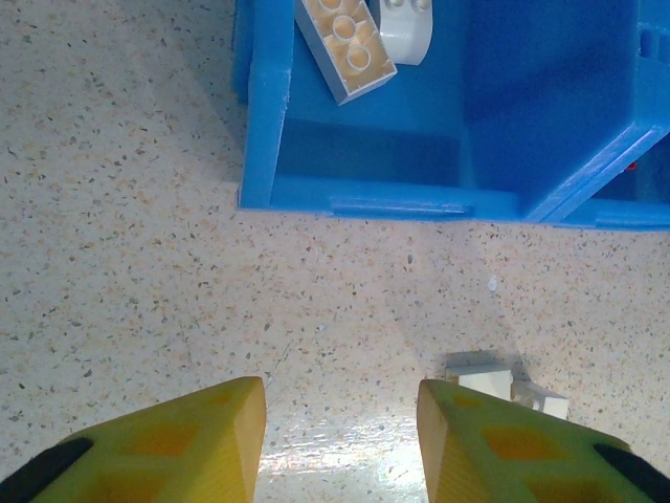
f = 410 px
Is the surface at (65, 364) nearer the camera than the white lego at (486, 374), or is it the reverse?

surface at (65, 364)

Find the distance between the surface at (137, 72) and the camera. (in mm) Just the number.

205

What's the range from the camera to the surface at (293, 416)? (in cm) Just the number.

23.4

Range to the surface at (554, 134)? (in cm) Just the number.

19.0

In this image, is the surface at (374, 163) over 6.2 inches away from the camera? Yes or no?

yes

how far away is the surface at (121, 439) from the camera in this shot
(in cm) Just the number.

6.4

